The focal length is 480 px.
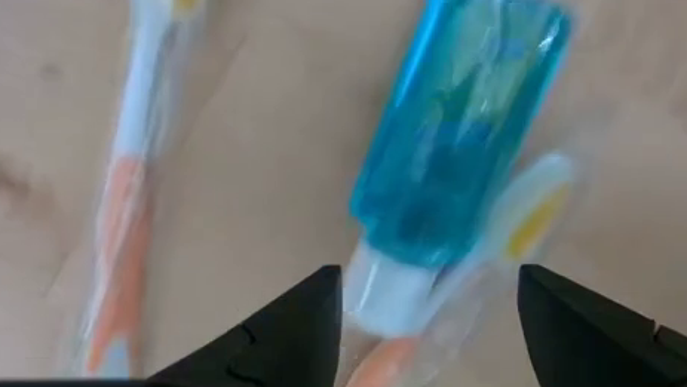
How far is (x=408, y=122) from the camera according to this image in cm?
12.6

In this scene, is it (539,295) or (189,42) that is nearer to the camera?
(539,295)

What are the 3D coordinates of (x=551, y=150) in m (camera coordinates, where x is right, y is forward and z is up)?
(0.062, 0.139, 0.013)

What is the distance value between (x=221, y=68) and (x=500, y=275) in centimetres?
10.2

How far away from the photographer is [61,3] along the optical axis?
0.123m

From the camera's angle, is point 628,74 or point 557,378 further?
point 628,74

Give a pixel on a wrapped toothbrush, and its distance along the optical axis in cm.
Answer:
(509, 229), 14.4 cm

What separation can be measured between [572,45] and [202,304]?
131mm

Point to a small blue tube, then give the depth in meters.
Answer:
(456,119), 0.125 meters

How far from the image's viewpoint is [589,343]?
7.2 centimetres

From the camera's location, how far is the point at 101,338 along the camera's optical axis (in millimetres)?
147

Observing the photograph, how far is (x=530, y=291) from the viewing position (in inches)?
3.78

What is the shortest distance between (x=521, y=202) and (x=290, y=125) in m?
0.073

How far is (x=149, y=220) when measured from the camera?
13.8 centimetres

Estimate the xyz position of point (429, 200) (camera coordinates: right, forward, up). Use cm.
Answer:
(2.4, 13.1, -0.2)

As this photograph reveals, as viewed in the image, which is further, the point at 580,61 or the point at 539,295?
the point at 580,61

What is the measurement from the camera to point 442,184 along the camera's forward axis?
12.9cm

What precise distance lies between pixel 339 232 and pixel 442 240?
31 mm

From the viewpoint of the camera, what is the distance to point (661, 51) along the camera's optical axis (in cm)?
13.3
